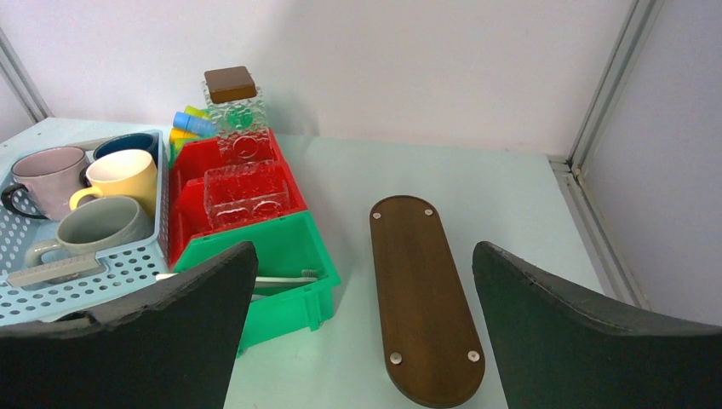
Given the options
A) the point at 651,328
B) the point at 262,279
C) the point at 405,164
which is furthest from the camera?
the point at 405,164

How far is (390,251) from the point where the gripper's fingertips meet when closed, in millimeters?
337

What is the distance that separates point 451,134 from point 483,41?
7.15 inches

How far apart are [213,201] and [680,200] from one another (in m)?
0.585

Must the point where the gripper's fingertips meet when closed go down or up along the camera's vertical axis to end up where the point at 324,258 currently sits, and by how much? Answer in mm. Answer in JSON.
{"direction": "down", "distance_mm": 40}

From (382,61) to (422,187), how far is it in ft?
0.796

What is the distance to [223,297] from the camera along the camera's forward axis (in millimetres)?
115

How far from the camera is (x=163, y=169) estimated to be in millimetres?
541

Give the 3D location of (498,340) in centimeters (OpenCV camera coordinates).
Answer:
(4.5, 4.4, 12.1)

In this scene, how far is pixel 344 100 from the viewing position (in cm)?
72.7

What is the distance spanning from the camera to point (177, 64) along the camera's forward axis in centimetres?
72.7

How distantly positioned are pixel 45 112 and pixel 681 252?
4.036ft

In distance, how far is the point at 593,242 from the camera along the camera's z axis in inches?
22.15

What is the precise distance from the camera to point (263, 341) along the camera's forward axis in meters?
0.409

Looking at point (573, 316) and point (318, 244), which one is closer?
point (573, 316)

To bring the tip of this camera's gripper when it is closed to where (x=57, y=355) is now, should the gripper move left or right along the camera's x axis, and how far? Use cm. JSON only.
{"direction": "left", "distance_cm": 4.5}

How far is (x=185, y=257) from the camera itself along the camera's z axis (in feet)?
1.377

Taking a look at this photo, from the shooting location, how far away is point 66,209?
0.537 metres

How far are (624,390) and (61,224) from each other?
548mm

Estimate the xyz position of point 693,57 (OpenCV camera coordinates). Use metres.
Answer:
(0.410, -0.185, 0.452)

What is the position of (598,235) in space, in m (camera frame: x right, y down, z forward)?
(0.370, 0.046, 0.572)

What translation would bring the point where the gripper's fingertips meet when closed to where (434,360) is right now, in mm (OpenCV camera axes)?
(73, 140, 223)

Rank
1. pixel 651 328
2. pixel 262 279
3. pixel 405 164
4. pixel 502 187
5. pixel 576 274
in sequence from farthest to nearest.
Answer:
pixel 405 164 → pixel 502 187 → pixel 576 274 → pixel 262 279 → pixel 651 328

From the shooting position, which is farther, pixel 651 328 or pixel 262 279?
pixel 262 279

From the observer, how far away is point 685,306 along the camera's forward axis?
1.390 ft

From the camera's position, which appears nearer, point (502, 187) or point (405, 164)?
point (502, 187)

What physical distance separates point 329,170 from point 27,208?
0.453 m
